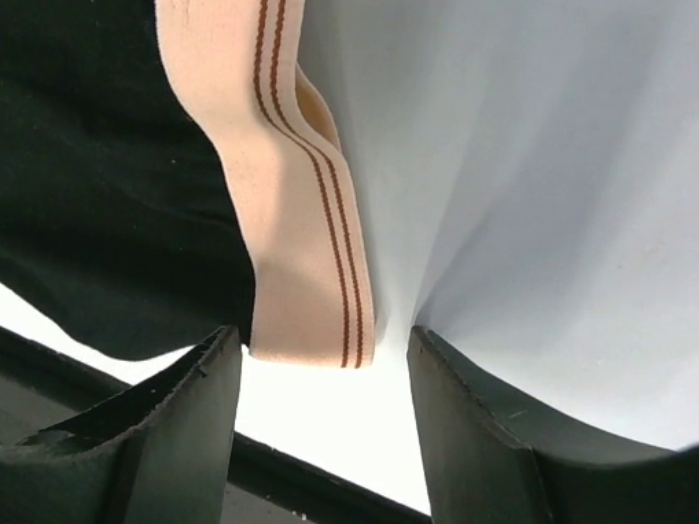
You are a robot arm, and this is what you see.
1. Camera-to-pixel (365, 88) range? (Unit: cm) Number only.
12
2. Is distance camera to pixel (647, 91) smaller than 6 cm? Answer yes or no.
no
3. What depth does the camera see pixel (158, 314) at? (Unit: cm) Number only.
17
